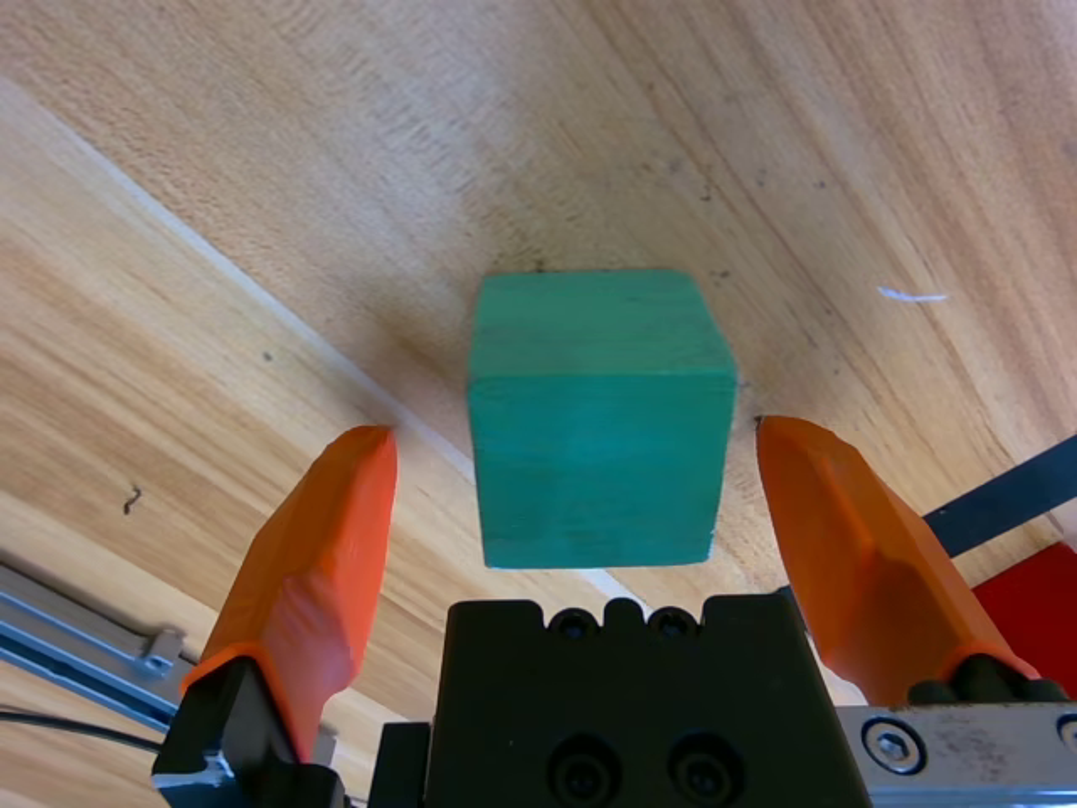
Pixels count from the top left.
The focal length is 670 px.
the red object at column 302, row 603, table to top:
7.1 cm
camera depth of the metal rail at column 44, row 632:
17.1 cm
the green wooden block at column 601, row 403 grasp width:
3.9 cm
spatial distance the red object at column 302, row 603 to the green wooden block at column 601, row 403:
5.2 cm
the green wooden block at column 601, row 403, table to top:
4.1 cm
